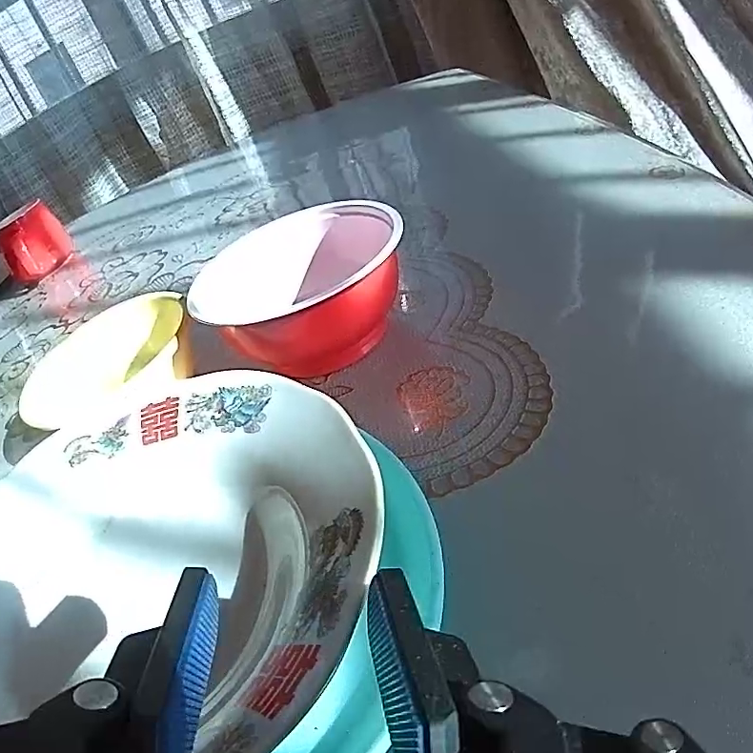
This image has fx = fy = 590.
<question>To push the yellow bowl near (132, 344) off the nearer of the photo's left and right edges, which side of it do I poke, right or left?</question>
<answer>right</answer>
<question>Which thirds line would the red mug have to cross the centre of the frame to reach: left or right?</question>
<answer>right</answer>
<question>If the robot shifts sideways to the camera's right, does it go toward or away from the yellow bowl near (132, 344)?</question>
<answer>away from</answer>
